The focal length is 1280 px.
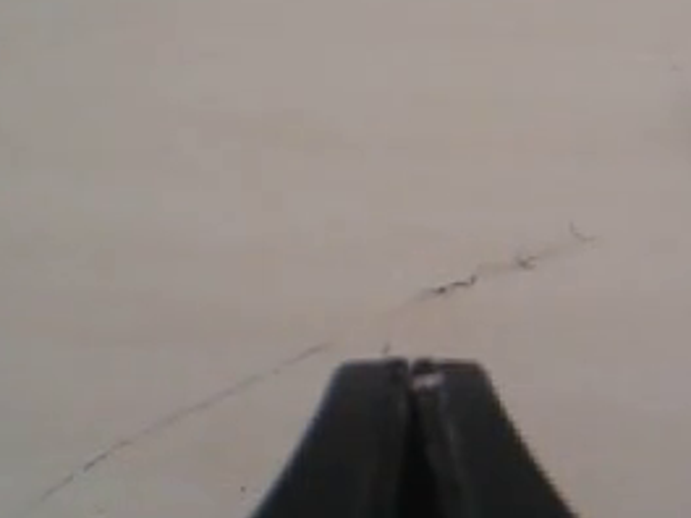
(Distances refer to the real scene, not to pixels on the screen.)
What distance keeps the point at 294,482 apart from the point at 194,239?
0.32 metres

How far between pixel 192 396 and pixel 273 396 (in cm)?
2.2

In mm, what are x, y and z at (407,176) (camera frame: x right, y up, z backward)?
(20, 27, -428)

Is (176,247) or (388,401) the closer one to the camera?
(388,401)

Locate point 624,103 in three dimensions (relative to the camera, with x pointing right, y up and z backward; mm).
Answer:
(101, 56, -459)

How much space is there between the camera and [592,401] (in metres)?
0.35

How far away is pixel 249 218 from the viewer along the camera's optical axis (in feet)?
1.36

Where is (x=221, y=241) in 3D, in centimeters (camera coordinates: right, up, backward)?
(-3.9, 0.6, -40.5)

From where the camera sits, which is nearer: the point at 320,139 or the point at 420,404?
the point at 420,404

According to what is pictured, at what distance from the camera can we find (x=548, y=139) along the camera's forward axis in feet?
1.45

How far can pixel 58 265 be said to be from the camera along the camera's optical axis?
15.68 inches

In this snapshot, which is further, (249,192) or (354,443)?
(249,192)

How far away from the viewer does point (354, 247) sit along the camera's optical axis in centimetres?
40.1

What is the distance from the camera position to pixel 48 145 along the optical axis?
0.44 metres

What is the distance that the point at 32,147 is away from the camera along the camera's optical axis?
1.455ft

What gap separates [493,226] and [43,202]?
145 millimetres

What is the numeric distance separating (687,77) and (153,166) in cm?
19.8

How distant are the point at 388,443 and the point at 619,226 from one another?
0.32m

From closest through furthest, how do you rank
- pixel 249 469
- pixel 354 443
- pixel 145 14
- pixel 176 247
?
1. pixel 354 443
2. pixel 249 469
3. pixel 176 247
4. pixel 145 14

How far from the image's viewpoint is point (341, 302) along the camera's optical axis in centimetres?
38.3

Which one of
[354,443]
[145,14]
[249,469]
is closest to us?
[354,443]

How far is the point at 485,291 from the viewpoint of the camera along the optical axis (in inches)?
15.16

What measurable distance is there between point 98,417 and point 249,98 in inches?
5.96
